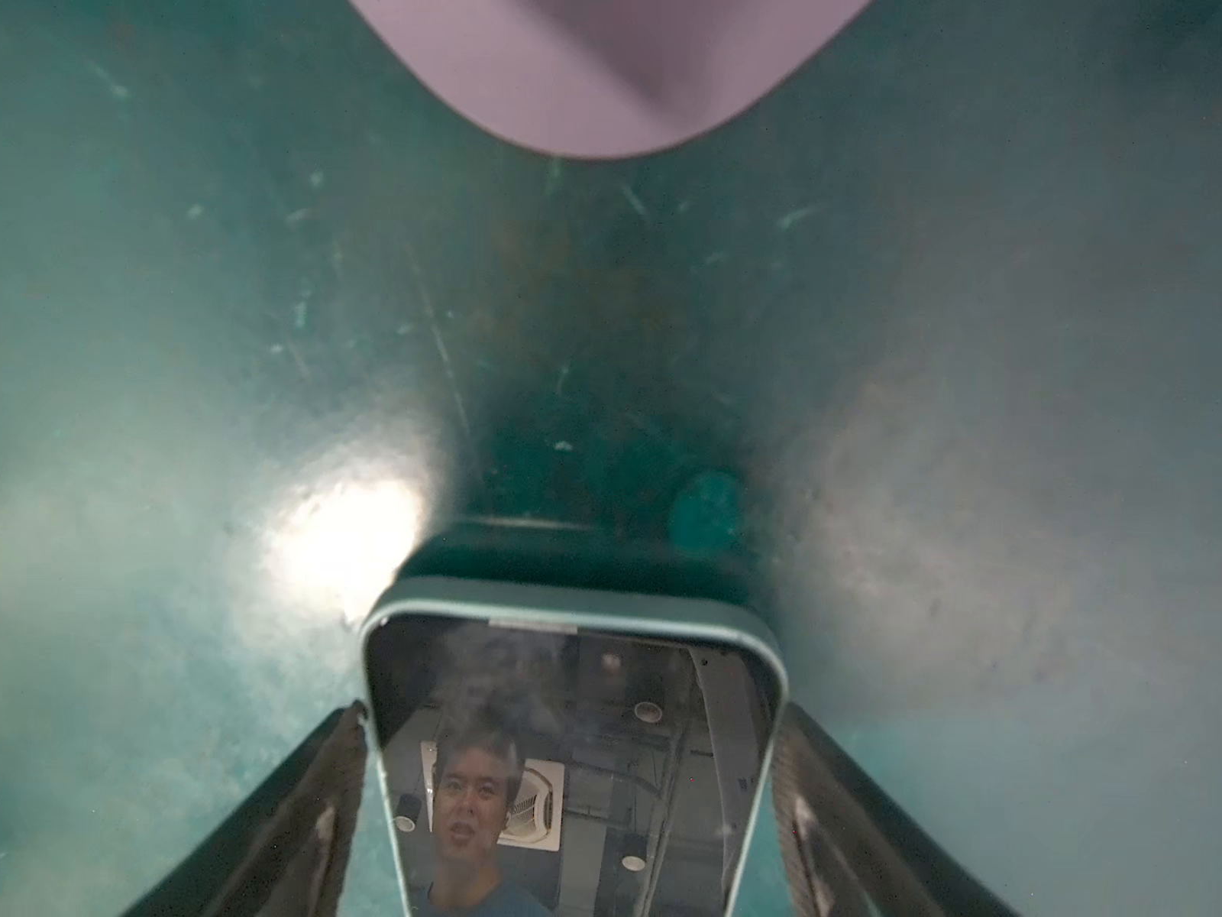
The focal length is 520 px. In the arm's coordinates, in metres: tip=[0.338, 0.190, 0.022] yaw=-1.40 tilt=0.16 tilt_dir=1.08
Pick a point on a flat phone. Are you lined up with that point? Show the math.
Flat phone: pixel (573, 793)
Where the gripper would land: (560, 736)
Offset right in the picture ≈ 0.003 m
Offset up in the picture ≈ -0.013 m
Picture right, in the arm's axes = (cos(yaw), sin(yaw)) = (cos(-1.40), sin(-1.40)) = (0.170, -0.985)
Picture up, in the arm's axes = (-sin(yaw), cos(yaw)) = (0.985, 0.170)
Move = offset right × picture right + offset up × picture up = 0.003 × (0.170, -0.985) + (-0.013) × (0.985, 0.170) = (-0.012, -0.005) m
Goal = tip + move = (0.338, 0.190) + (-0.012, -0.005) = (0.326, 0.185) m
Distance to move = √((-0.012)² + (-0.005)²) = 0.013 m
Lined up (within 0.02 m)? 0.013 < 0.02, so yes
